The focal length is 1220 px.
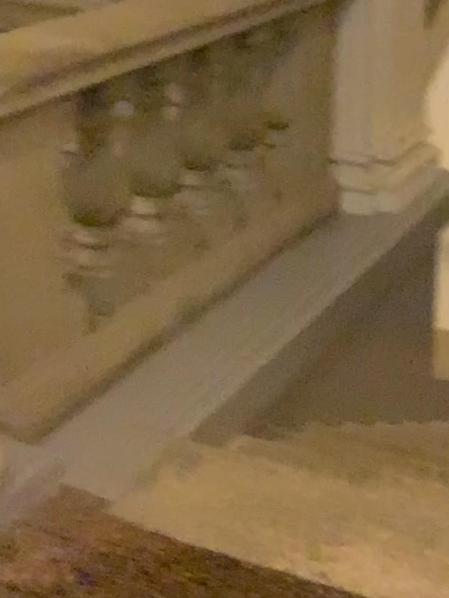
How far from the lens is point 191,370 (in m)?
3.27

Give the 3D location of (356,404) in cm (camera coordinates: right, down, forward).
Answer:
(48, 38, 452)

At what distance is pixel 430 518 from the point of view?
263 centimetres

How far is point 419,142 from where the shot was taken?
4.63 meters

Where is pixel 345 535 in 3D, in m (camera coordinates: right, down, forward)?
(0.24, 0.47, 2.52)

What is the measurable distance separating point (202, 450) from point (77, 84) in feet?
2.97

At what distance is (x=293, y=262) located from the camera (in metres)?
3.99

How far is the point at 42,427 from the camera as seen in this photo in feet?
9.66

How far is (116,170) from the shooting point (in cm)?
323

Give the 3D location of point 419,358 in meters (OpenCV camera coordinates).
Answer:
(0.75, 0.23, 4.79)

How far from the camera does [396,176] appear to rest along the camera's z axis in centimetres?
448

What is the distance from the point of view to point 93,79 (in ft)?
9.67

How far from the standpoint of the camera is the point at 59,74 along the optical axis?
9.24ft
